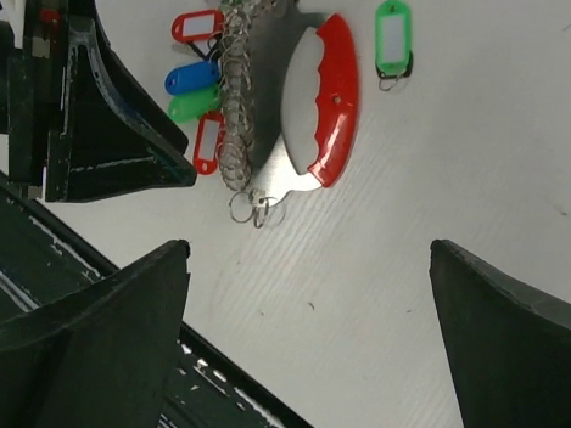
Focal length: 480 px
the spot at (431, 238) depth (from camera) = 29.4 cm
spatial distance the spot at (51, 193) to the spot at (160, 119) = 8.5 cm
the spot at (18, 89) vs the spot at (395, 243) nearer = the spot at (18, 89)
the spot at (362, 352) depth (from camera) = 31.3 cm
